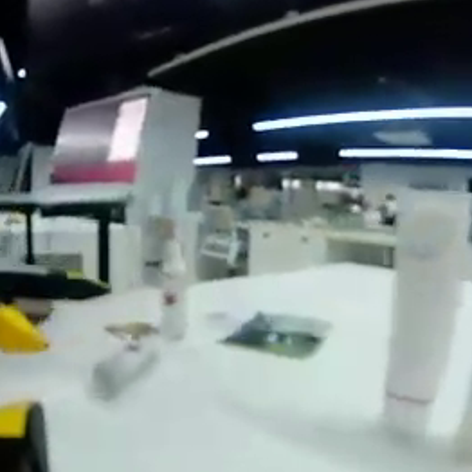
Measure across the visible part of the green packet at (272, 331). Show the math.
Physical span ≈ 11.6 cm
Opposite edges: (239, 325), (321, 342)
Apparent span = √((321 - 239)² + (342 - 325)²) = 84 px
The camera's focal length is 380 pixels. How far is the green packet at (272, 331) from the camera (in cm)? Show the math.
Distance from the camera = focal length · physical span / apparent span = 380 · 11.6 / 84 = 52.5 cm
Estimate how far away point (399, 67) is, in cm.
375.1
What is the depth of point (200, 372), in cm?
36.6
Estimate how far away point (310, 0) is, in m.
2.696
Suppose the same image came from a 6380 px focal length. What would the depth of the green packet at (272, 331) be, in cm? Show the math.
Distance from the camera = focal length · physical span / apparent span = 6380 · 11.6 / 84 = 881.0 cm
